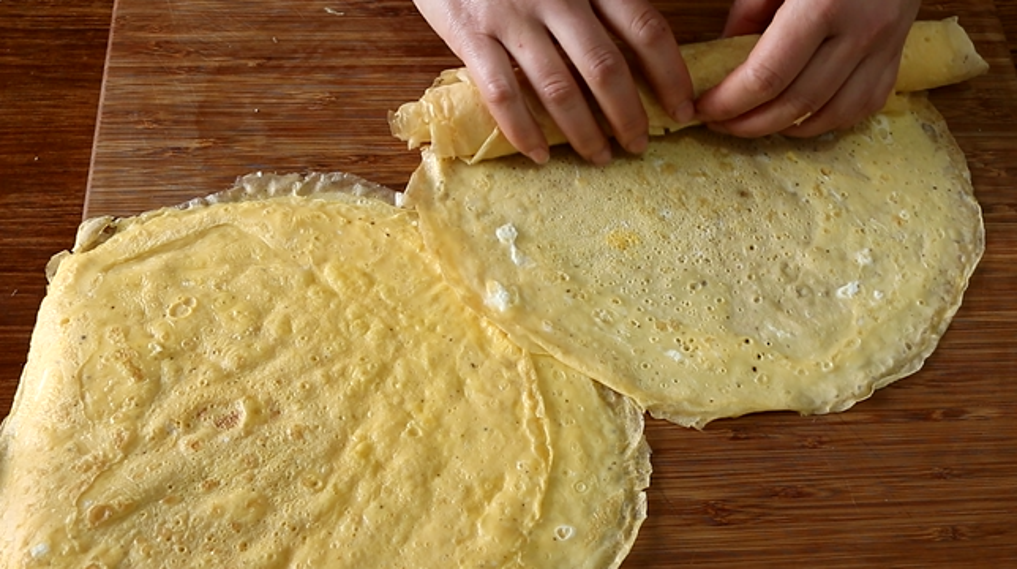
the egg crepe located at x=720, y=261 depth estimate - 604 mm
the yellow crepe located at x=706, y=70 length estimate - 267 mm
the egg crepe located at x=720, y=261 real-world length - 239 mm
